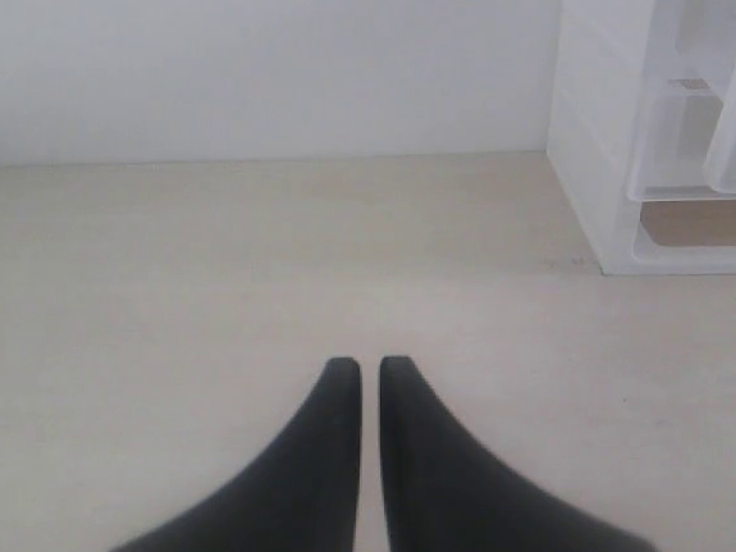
> Of pixel <425, 215> and pixel <699, 272>, which has the smaller depth?
Pixel <699, 272>
> Of pixel <400, 406> and pixel <593, 28>, which has the smaller depth?
Pixel <400, 406>
> Of pixel <645, 473> and pixel <95, 292>, which has the smaller depth?
Pixel <645, 473>
> Estimate depth: pixel <214, 428>. A rough figure will do.
Roughly 33 centimeters
> Tell me the distance between pixel <400, 406> and pixel <214, 428>. A rough figure will do.
Roughly 25 centimeters
